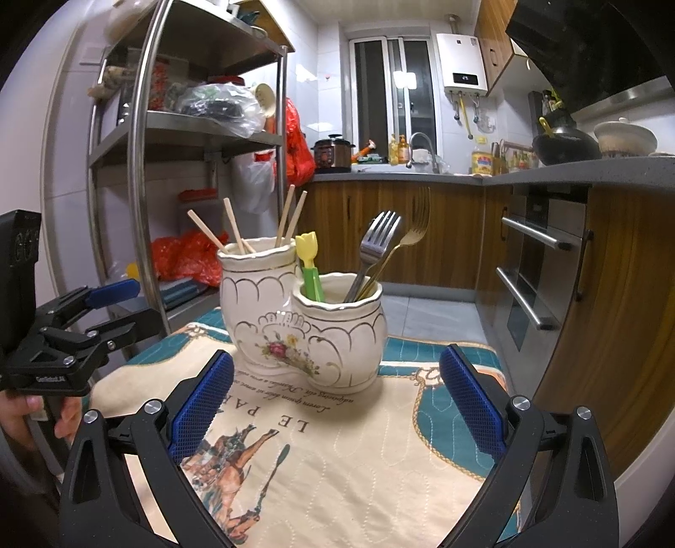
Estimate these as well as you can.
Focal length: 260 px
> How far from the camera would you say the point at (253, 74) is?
approx. 101.6 cm
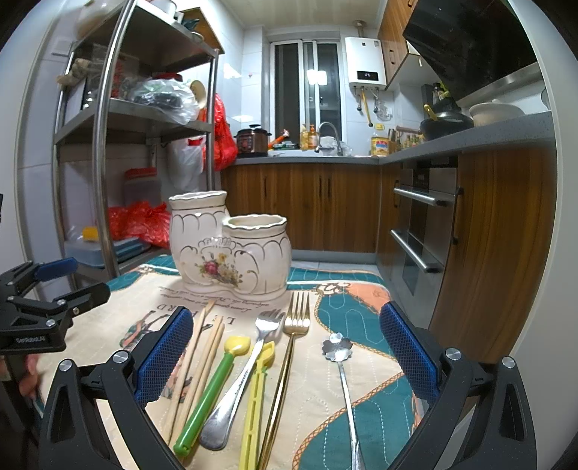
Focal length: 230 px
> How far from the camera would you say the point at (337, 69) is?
approx. 189.1 cm
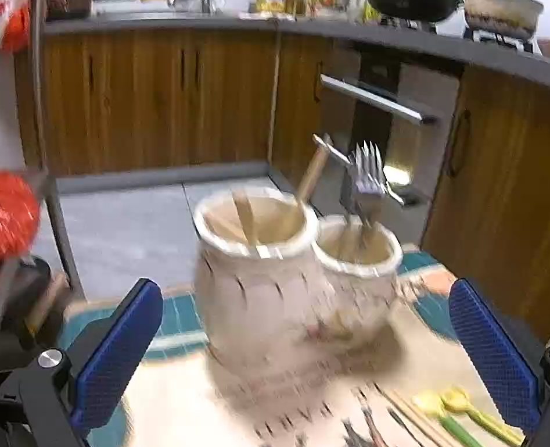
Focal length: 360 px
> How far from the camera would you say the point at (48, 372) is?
approx. 6.3 cm
